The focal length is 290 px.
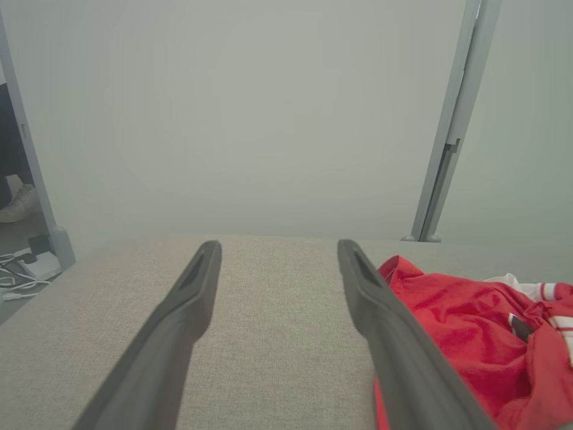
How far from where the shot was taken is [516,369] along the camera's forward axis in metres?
0.213

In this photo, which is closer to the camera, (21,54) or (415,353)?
(415,353)

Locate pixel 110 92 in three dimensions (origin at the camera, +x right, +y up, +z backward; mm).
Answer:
(-394, 273, -652)

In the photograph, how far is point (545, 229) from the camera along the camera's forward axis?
80.1 cm

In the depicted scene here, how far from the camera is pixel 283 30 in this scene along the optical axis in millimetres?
620

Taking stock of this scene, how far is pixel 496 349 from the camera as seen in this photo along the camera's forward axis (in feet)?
0.822

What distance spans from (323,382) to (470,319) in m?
0.166

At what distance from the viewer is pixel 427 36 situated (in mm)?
626

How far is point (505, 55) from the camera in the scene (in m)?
0.642

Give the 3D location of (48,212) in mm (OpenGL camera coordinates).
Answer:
(-637, 8, -762)

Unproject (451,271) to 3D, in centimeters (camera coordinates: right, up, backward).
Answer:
(23.0, -7.9, -40.3)

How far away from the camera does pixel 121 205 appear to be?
759 mm

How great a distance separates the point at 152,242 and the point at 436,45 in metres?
0.697

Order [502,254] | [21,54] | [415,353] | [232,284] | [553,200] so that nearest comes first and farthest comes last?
[415,353], [232,284], [502,254], [21,54], [553,200]

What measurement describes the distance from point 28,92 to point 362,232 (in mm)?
866

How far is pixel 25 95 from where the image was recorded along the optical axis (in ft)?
2.115

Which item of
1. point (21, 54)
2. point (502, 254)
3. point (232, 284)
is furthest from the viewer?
point (21, 54)

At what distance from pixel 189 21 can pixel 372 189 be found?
0.557 metres

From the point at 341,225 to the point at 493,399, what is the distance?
58.8cm

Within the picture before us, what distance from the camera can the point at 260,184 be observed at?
0.745 meters

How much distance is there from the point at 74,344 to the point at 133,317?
0.056 m

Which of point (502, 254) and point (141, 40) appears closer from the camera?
point (502, 254)

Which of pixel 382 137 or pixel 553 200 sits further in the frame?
pixel 553 200
